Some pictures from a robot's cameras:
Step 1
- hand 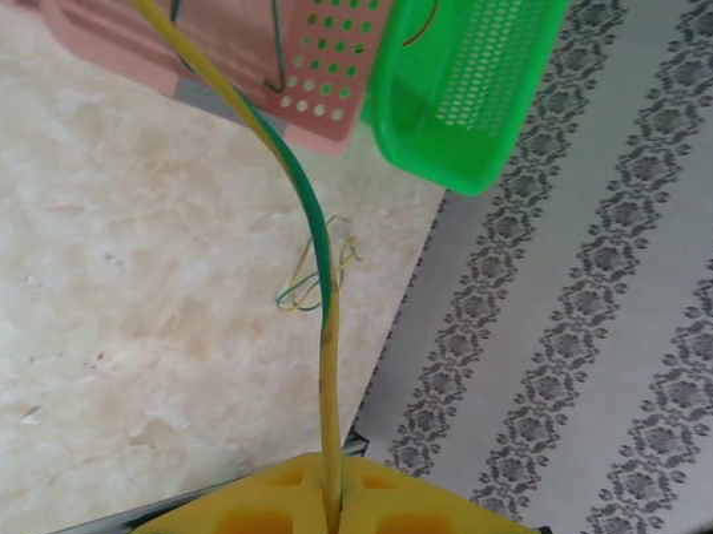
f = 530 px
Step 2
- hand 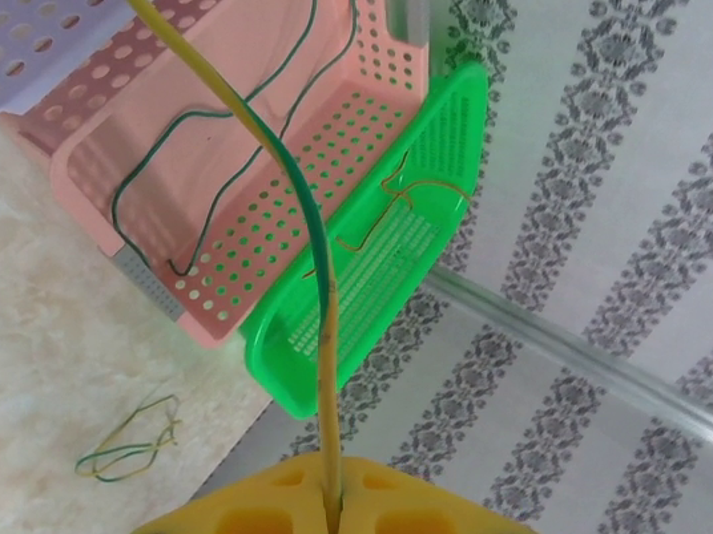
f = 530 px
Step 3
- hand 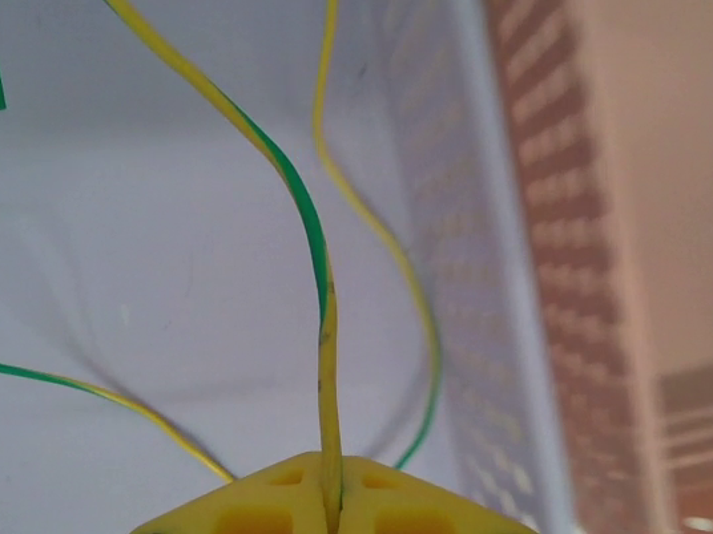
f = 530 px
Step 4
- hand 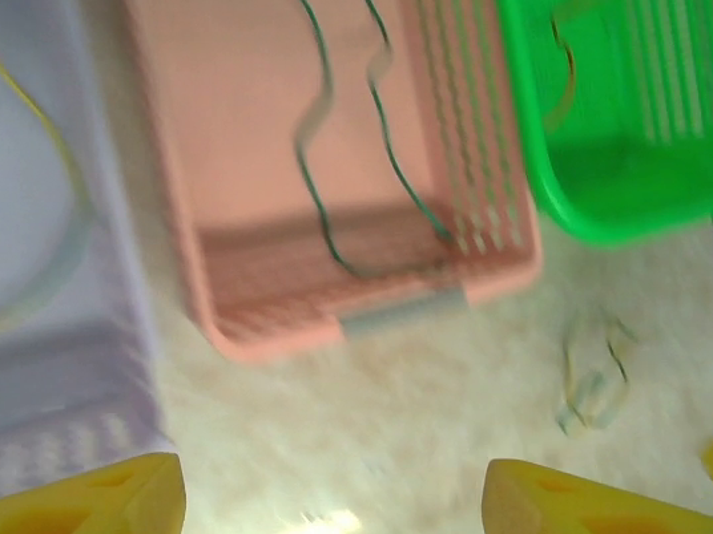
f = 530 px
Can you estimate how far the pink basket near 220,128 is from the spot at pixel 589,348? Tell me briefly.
roughly 35.8 centimetres
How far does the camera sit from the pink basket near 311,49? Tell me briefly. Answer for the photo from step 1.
Close to 37.5 centimetres.
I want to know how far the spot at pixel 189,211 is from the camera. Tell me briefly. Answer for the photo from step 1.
Somewhere near 37.6 centimetres.
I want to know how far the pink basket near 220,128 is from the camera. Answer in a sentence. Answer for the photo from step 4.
It's about 31.3 centimetres away.
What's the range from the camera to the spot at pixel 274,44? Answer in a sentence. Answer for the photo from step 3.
I'd estimate 20.1 centimetres.
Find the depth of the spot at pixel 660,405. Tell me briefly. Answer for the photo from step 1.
About 61.8 centimetres.
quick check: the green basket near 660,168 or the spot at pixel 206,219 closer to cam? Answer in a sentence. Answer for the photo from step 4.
The spot at pixel 206,219 is nearer the lens.
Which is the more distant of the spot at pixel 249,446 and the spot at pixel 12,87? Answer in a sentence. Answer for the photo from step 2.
The farther one is the spot at pixel 249,446.
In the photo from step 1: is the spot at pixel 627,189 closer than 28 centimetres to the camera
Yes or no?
no
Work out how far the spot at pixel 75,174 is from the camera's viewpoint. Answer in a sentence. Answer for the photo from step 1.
Its depth is about 29.9 centimetres.
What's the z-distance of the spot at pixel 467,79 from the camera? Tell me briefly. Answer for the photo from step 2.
Depth: 51.1 centimetres.
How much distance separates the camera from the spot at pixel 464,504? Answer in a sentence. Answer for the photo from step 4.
It's about 38.7 centimetres away.
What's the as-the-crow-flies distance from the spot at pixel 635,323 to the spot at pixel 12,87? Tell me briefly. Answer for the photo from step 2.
Somewhere around 73.8 centimetres.
